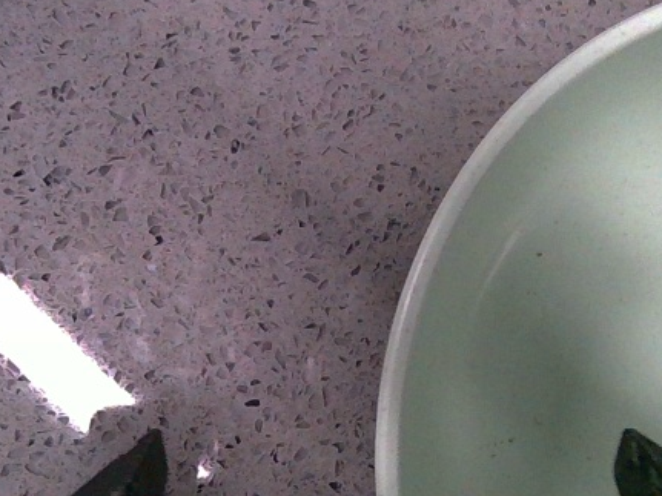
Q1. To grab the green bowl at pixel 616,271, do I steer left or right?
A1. right

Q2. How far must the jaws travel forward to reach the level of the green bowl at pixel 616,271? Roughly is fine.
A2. approx. 4 cm

